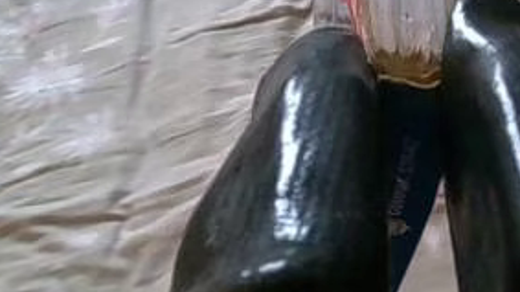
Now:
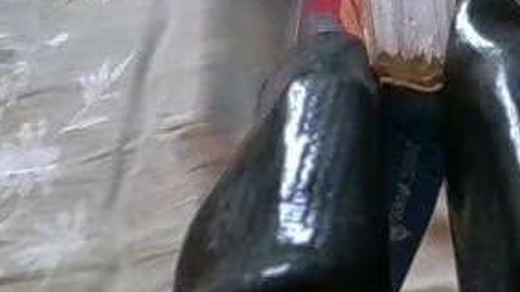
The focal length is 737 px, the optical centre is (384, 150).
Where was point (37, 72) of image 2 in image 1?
[54, 9]
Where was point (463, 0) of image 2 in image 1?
on the gripper
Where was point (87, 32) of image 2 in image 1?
out of view
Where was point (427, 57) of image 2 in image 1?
moved
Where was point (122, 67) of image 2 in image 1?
out of view
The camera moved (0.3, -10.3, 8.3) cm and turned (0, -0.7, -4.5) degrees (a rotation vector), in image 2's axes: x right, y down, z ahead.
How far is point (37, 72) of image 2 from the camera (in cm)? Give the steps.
In image 1: (54, 9)
Lens distortion: small
With the camera's turn undone = (54, 9) rotated by (0, 0.7, 4.5) degrees = (77, -15)
Disparity in y = -15 − 72 = -87 px
Pixels from centre = -15 − 150 = -165 px
Depth = (focal length × move down − pixels from centre × move ahead) / disparity = (737 × (-10.3) − (-165) × 8.3) / (-87) = (-7591.1 − (-1369.5)) / (-87) = -6221.6 / (-87) = 71.5 cm
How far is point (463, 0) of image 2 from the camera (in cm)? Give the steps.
In image 1: it moves with the camera, so can't triangulate
Depth by eye ≈ 8.5 cm
